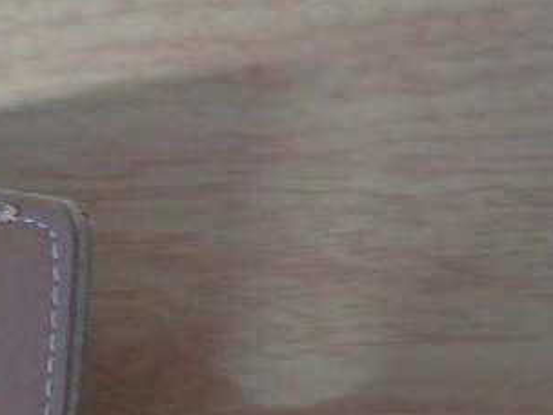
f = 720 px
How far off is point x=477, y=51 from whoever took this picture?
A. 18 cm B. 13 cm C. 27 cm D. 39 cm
B. 13 cm

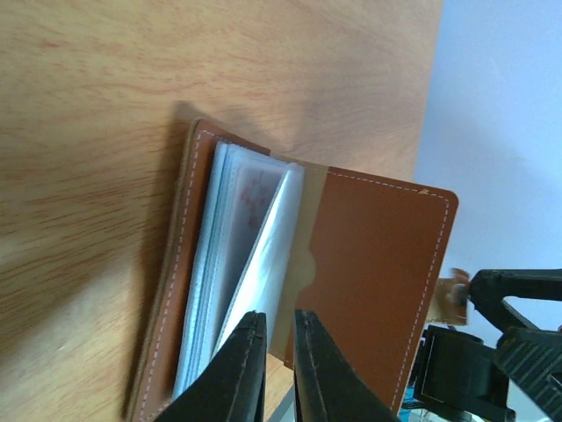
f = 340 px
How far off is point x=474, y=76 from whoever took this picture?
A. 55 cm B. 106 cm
A. 55 cm

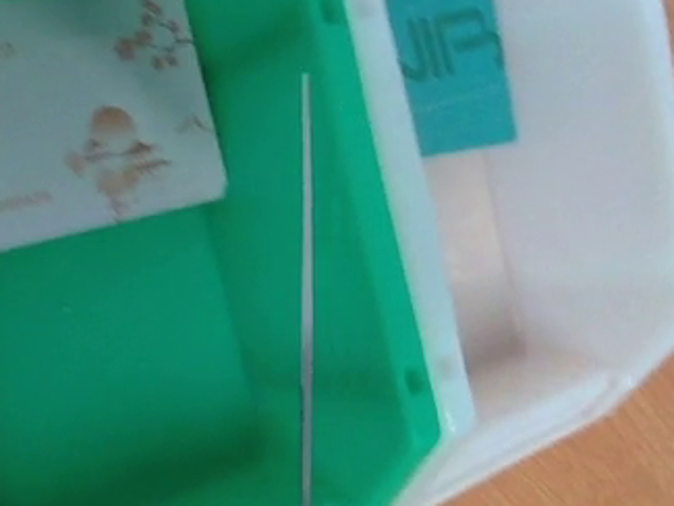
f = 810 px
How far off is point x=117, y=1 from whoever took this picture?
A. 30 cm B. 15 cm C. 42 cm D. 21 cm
D. 21 cm

